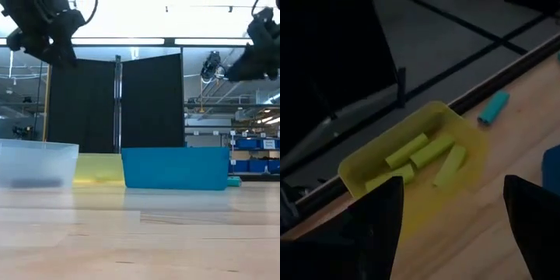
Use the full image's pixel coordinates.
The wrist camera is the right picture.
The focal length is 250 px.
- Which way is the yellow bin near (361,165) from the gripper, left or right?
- Hmm, left.
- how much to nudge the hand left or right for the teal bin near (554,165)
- It's 14.2 cm right.
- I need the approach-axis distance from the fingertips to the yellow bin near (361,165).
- About 24.0 cm along the axis.
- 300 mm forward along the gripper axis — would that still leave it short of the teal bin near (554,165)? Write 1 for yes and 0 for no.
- 0
